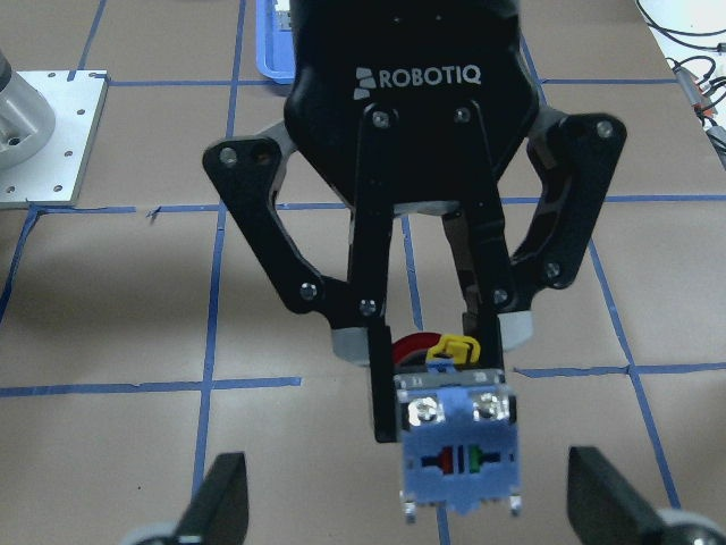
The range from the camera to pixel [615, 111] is 32 in.
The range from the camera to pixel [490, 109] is 7 in.
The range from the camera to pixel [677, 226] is 28 in.
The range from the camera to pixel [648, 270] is 26 in.
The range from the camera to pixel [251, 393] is 22 in.
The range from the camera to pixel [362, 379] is 23 in.
